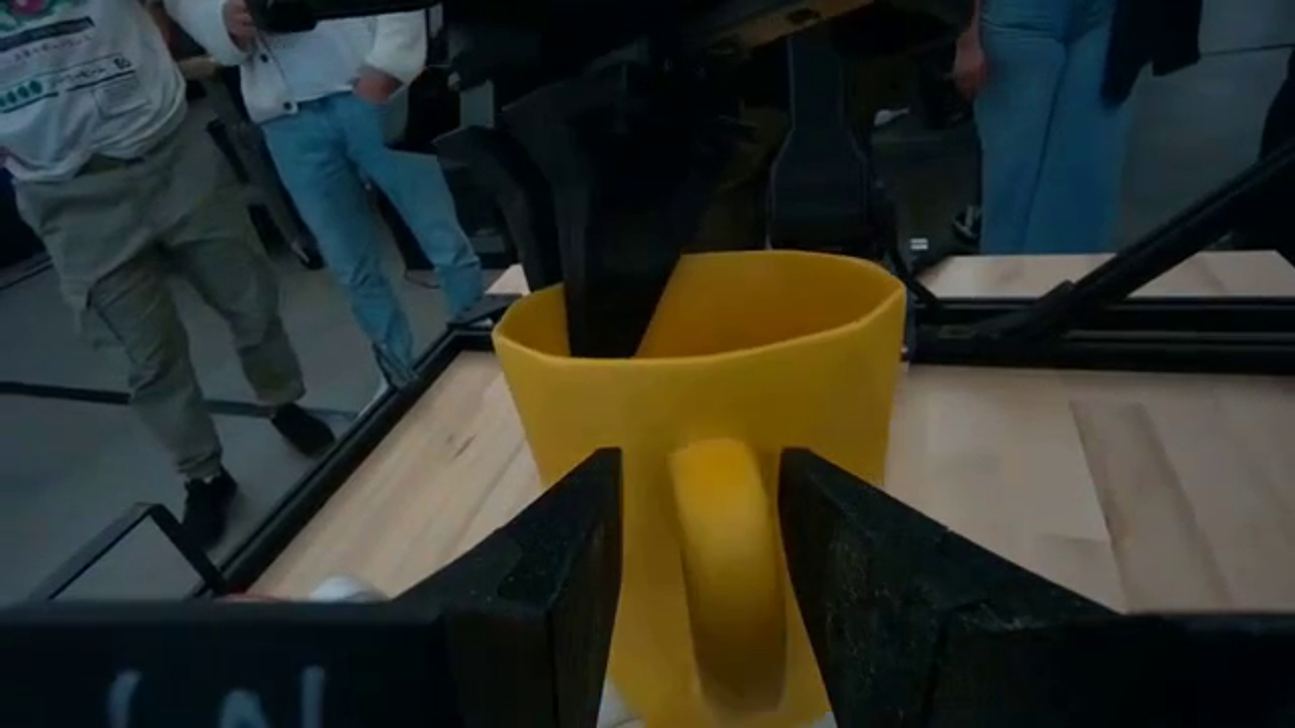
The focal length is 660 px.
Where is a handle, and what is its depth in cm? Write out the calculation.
Position in the image: (721, 496)
Edges: (686, 581), (777, 570)
Size in the image = sqrt((777 - 686)^2 + (581 - 570)^2) = 92 px
Physical size: about 1.4 cm
Depth = focal length * physical size / size in the image = 660 * 1.4 / 92 = 10.0 cm
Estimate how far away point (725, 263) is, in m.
0.178
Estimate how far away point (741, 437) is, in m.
0.118
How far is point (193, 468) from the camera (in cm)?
192.7
